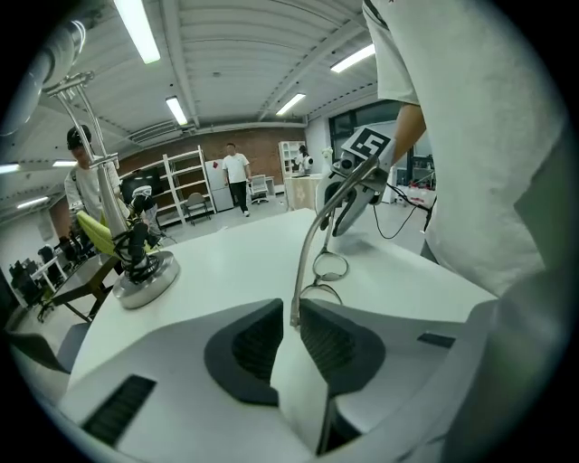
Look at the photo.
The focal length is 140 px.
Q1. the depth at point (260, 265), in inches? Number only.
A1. 9.3

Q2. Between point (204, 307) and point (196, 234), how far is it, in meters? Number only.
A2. 2.900

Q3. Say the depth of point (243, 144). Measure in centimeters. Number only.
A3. 398.5

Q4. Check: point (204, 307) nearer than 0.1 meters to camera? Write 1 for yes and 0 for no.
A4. 0

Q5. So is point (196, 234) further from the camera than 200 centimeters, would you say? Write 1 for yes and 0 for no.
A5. 1

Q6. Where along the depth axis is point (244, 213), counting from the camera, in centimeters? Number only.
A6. 312.7

